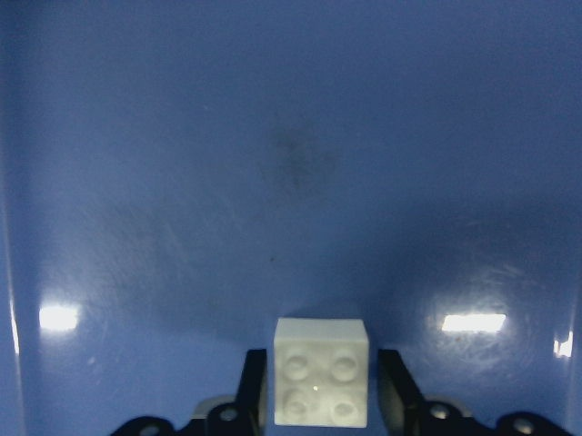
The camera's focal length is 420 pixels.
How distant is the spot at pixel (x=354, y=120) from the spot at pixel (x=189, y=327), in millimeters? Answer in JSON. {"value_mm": 103}
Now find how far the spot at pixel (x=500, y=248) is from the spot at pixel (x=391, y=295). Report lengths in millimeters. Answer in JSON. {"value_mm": 44}
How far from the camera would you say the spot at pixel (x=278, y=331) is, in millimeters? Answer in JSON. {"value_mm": 150}
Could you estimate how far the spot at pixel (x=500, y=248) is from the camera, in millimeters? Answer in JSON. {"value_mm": 157}
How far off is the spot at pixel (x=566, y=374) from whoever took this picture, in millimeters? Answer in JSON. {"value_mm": 162}
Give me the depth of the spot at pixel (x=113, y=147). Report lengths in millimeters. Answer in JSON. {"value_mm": 160}
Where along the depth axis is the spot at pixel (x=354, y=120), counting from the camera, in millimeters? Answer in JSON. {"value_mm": 153}
